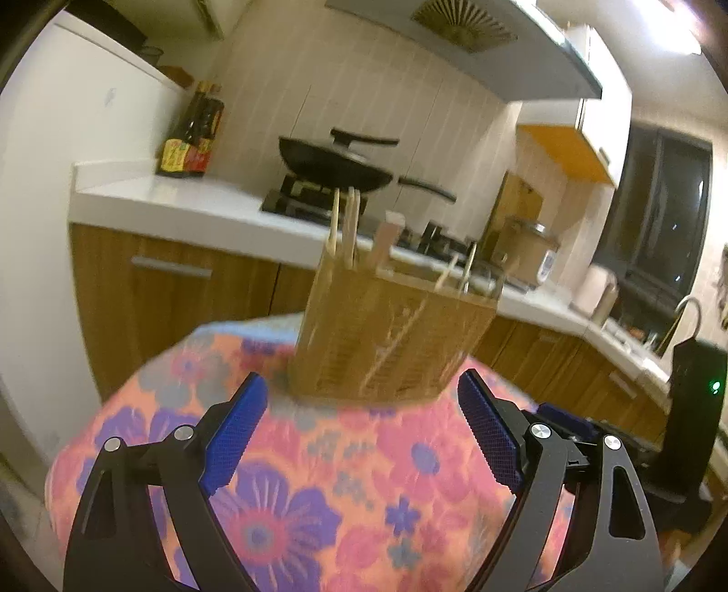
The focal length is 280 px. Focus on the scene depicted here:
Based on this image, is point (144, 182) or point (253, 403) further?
point (144, 182)

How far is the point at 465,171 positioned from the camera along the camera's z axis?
3.379 ft

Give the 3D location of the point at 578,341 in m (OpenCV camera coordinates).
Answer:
(0.818, 0.151, 0.830)

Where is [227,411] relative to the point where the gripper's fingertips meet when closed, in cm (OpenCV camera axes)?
(-4.6, 0.3, -4.8)

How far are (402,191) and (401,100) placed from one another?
0.363 metres

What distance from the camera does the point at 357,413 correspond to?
26.6cm

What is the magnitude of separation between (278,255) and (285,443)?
270 millimetres

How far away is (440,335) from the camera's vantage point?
0.260 metres

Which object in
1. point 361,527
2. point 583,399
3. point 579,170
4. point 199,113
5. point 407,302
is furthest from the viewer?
point 579,170

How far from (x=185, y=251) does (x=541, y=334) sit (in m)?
0.903

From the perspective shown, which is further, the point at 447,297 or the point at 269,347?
the point at 269,347

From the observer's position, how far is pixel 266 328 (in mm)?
335

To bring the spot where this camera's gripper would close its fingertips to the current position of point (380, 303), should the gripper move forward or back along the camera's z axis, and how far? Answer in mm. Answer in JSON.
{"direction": "forward", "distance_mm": 91}

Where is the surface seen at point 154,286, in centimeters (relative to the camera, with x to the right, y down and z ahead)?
(-33.8, -2.6, 35.8)

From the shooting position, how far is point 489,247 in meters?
1.178

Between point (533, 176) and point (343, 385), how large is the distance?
143.5 cm

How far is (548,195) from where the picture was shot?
120.9 cm

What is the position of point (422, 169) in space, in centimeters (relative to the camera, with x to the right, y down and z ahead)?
(22.5, -51.4, 98.1)

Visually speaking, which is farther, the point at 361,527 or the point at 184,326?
the point at 184,326

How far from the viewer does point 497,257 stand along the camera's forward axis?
1.031 metres

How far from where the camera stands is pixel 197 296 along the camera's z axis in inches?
15.40

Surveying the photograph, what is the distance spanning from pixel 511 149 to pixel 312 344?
1.316 metres

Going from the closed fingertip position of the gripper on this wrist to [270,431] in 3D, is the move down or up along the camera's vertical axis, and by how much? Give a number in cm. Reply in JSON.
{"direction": "down", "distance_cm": 7.4}

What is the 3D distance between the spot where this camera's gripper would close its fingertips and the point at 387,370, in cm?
13.8

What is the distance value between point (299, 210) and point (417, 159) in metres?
0.637

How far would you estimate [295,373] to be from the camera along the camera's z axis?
0.852ft

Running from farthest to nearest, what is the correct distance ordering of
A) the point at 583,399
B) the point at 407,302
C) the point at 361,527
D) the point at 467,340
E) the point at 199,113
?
the point at 583,399, the point at 199,113, the point at 467,340, the point at 407,302, the point at 361,527
